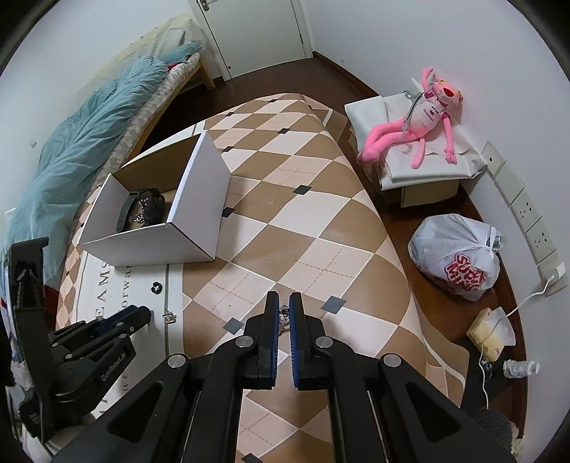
<question>What's the depth to the spot at pixel column 343, row 187, in millimetres?</question>
<answer>206</answer>
<question>Can you tell me which is farther away, the spot at pixel column 336, row 355 or the spot at pixel column 259, row 172?</question>
<answer>spot at pixel column 259, row 172</answer>
<question>Guess how far the spot at pixel column 463, row 318 is from the lens. Measure in millimetres.</question>
<answer>442</answer>
<question>Less than 190 millimeters from the camera: is that where the spot at pixel column 464, row 230 is? Yes or no?</question>
<answer>no</answer>
<question>Work out how far the spot at pixel column 206, row 86 is from the camera's viewpoint. Measure in millimetres.</question>
<answer>1723</answer>
<question>Less than 170 millimeters between the lens and the spot at pixel column 308, row 338? Yes or no?</question>
<answer>yes</answer>
<question>Quick check: how far is the spot at pixel column 206, row 86 from the spot at pixel column 308, row 338, in millimetres?</question>
<answer>2446</answer>
